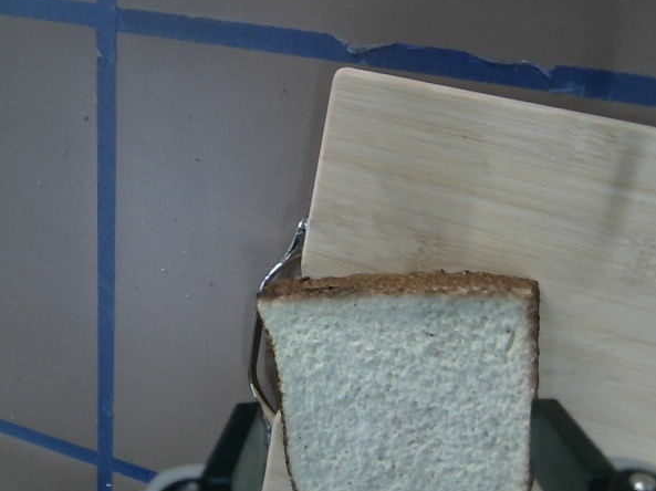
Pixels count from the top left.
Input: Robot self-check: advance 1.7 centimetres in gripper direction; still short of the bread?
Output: Yes
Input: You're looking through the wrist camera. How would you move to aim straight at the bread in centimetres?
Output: right 0.9, up 0.1
